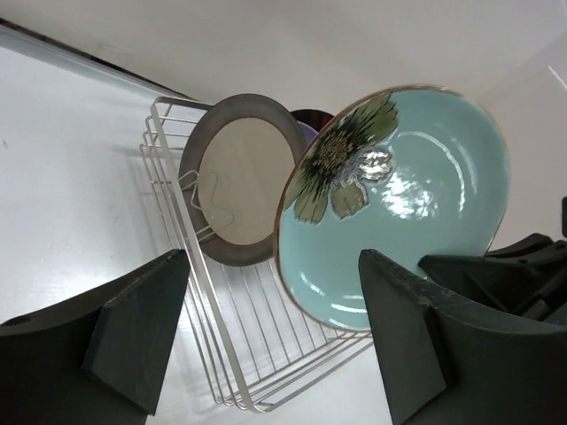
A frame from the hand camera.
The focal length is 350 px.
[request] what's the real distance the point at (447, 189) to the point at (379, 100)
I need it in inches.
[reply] 4.2in
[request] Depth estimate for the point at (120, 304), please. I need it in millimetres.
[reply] 89mm
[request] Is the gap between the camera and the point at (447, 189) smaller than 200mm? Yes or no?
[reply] No
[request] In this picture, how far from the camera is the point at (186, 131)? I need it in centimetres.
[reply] 59.8cm
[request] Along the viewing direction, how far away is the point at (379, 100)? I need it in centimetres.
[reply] 21.5cm
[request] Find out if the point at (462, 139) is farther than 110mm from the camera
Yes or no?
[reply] Yes
